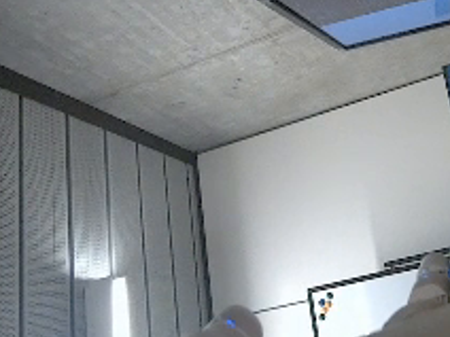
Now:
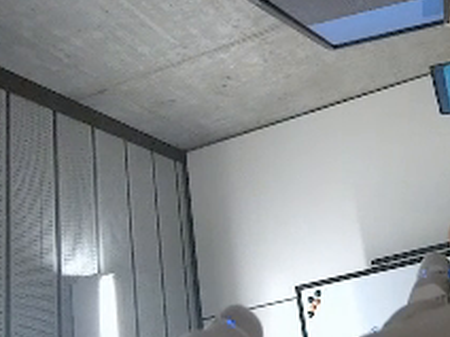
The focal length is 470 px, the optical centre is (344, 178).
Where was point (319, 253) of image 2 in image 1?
[331, 255]
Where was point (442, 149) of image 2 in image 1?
out of view
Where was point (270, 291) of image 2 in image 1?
[282, 293]
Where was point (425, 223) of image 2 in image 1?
[439, 225]
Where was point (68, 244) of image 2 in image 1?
[81, 248]
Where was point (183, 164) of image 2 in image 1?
[194, 166]
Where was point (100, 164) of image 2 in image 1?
[112, 167]
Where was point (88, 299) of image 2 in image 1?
[100, 303]
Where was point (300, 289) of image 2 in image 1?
[312, 291]
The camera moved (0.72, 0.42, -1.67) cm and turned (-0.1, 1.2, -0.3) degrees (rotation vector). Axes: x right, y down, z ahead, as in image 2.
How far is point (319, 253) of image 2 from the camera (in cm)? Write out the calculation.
In image 1: (331, 255)
Lens distortion: small, but non-square pixels can throw off triangulation
Estimated depth ≈ 233.5 cm
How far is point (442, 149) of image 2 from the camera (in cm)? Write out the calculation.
In image 1: out of view, so can't triangulate
Estimated depth ≈ 230.4 cm
